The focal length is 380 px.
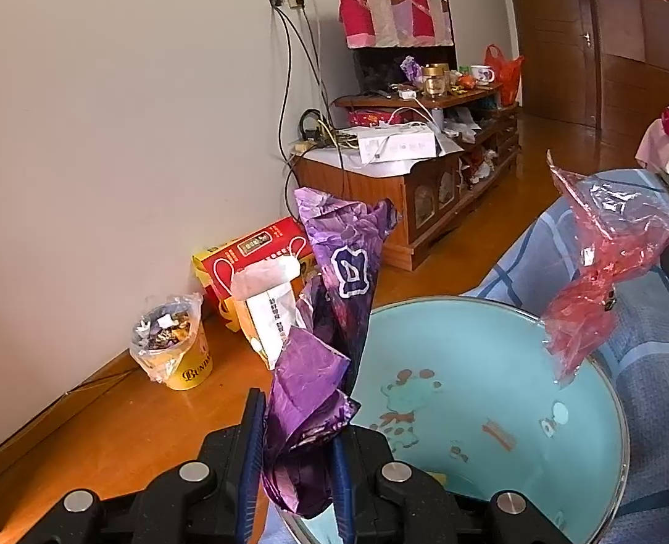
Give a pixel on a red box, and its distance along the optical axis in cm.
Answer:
(255, 258), 111.1 cm

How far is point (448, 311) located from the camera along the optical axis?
283 millimetres

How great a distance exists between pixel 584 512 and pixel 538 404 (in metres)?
0.111

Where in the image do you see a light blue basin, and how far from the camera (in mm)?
(490, 370), 292 mm

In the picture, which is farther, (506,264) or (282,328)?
(282,328)

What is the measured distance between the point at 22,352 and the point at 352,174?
1197 millimetres

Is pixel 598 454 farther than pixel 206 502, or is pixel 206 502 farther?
pixel 598 454

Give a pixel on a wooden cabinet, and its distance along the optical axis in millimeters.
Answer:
[416, 190], 1243 millimeters

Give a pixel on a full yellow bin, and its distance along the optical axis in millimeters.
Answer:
(170, 344), 940 millimeters

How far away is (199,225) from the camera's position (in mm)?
1208

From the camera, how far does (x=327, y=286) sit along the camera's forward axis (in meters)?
0.146

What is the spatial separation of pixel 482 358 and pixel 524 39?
4.213 m

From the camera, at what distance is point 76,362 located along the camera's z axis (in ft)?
3.154

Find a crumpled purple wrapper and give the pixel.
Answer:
(330, 326)

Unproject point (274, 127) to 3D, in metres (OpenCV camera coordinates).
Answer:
(-0.210, -0.536, 1.326)

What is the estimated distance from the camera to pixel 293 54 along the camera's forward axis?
1285mm

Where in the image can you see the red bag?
(601, 270)

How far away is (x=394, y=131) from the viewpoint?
1124 millimetres

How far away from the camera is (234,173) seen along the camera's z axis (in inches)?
49.40

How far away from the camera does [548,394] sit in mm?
250

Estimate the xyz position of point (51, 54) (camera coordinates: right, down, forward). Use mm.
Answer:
(-730, -620, 687)

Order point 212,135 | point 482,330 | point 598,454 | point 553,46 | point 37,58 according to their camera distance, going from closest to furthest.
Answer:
point 598,454
point 482,330
point 37,58
point 212,135
point 553,46

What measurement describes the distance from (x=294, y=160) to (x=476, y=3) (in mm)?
2488
